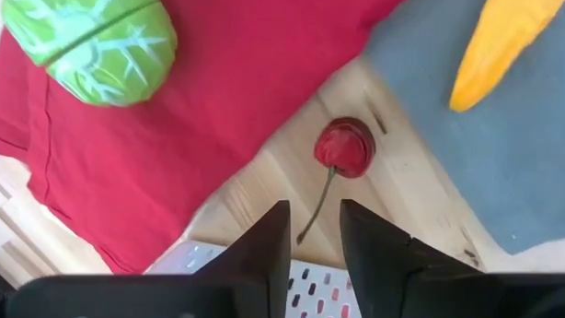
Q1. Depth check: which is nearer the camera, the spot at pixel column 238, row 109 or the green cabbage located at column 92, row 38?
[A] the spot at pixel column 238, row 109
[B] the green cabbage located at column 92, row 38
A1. B

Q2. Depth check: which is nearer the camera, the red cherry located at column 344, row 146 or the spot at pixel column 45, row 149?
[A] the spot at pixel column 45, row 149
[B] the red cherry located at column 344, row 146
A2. B

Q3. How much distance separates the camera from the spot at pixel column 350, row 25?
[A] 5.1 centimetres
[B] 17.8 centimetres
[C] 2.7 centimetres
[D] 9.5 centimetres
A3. D

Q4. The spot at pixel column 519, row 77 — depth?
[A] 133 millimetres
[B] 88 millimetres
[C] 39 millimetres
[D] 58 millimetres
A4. B

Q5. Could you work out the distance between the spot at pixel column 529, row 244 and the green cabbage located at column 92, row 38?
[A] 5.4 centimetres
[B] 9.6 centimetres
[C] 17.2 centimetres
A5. C

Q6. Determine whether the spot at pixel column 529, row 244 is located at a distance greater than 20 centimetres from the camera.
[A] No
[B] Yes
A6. A

